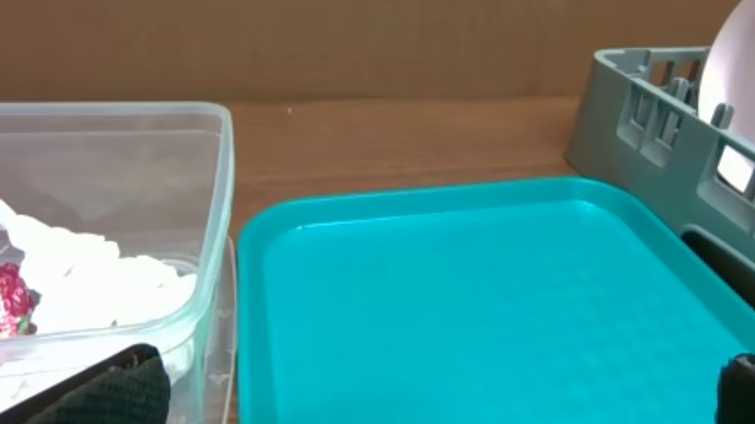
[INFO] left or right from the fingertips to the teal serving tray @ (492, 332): right
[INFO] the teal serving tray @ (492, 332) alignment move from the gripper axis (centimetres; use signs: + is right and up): (3, -16)
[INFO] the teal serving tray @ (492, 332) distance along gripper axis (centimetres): 19
